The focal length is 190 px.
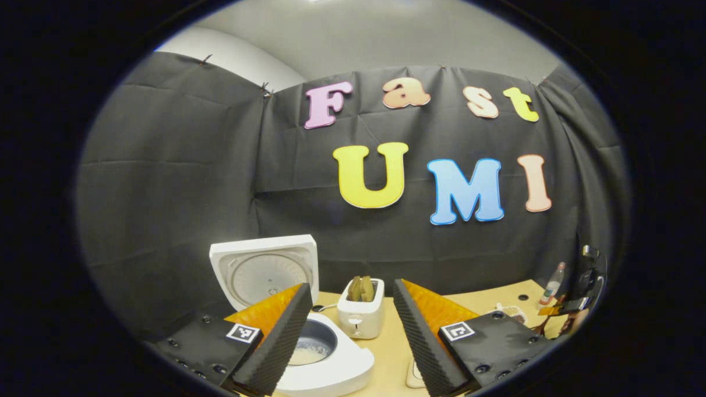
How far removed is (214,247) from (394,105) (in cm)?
99.0

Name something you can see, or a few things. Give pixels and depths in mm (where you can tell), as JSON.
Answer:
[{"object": "white toaster", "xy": [360, 312], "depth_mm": 441}, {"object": "white rice cooker", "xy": [331, 370]}]

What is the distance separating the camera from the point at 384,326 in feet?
1.717

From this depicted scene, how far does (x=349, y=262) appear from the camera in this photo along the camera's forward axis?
0.853 m

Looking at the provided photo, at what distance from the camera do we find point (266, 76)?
56.42 inches

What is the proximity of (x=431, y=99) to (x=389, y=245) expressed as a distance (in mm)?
846

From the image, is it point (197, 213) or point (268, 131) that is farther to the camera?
point (268, 131)

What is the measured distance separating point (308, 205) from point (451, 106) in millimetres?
924

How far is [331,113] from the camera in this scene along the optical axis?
92.7cm

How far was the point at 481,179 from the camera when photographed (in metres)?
0.677

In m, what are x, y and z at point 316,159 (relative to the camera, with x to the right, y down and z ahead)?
(-0.189, -0.227, 0.924)

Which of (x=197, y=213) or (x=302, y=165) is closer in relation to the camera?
(x=197, y=213)

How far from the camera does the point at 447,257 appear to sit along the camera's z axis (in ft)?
2.372

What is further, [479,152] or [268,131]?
[268,131]

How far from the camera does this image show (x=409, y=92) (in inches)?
31.62

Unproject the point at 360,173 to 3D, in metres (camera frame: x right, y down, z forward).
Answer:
(0.037, -0.134, 0.857)

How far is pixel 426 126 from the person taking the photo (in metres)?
0.773

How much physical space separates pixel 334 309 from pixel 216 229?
698 mm
